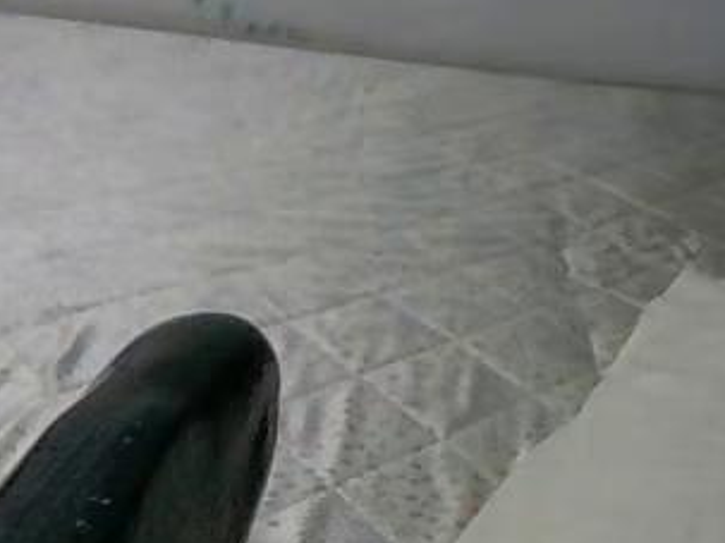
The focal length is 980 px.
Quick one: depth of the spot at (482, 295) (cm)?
88.9 cm
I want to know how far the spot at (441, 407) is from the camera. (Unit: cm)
73.9 cm
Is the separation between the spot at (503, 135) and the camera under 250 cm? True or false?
True
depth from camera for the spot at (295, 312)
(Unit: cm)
85.0 cm
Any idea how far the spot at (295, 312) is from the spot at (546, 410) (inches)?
9.3 in
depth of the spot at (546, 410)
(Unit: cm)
74.2 cm
